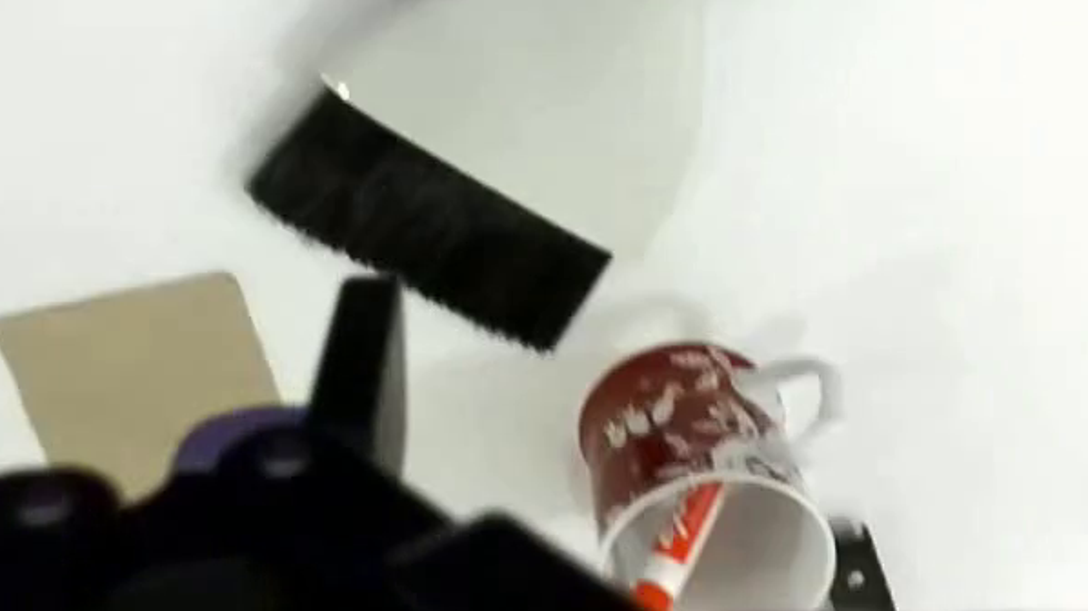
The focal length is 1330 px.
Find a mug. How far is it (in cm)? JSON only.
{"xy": [688, 422], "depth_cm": 51.9}
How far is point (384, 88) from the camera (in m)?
0.493
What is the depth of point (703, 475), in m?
0.488
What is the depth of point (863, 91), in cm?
52.4
